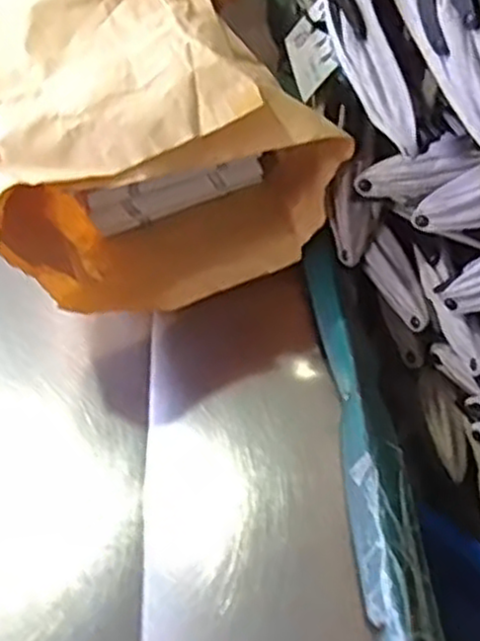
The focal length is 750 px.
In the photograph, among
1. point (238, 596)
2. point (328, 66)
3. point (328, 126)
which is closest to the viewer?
point (238, 596)

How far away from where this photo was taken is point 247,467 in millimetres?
701

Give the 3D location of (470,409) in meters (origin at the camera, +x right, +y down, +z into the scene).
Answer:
(0.226, 0.086, 0.743)

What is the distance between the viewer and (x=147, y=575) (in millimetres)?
653

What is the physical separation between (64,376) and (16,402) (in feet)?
0.180

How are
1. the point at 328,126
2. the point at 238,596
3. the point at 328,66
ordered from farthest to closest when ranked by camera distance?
the point at 328,66, the point at 328,126, the point at 238,596

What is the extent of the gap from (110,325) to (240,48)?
0.327 metres

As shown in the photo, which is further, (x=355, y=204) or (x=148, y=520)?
(x=355, y=204)

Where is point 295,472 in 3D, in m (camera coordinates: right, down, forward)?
(0.051, 0.138, 0.696)

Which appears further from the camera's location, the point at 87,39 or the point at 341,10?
the point at 87,39

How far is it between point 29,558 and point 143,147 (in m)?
0.378

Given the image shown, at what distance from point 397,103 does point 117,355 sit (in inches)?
15.29

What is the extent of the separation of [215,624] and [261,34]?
2.916 feet

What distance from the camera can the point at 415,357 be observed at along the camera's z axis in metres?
0.804

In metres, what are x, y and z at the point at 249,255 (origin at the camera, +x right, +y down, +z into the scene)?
(0.011, -0.074, 0.846)

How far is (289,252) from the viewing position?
0.825 metres

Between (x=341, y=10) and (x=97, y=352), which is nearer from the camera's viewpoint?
(x=341, y=10)

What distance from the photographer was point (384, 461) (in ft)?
2.155

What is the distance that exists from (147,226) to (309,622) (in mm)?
484

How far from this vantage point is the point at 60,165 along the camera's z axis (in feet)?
2.229

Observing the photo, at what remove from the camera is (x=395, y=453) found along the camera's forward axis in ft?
2.180

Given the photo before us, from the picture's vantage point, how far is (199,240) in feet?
2.909

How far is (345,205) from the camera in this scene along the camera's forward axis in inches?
30.53
